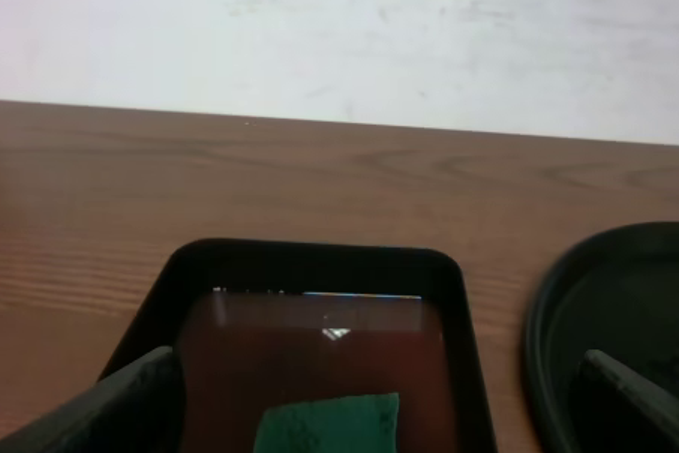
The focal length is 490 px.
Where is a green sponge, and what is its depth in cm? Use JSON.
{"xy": [329, 435], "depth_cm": 22.3}
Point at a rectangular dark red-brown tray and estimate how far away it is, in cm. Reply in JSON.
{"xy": [318, 270], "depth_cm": 33.0}
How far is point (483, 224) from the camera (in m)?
0.431
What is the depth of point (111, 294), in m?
0.330
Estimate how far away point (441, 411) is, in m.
0.267
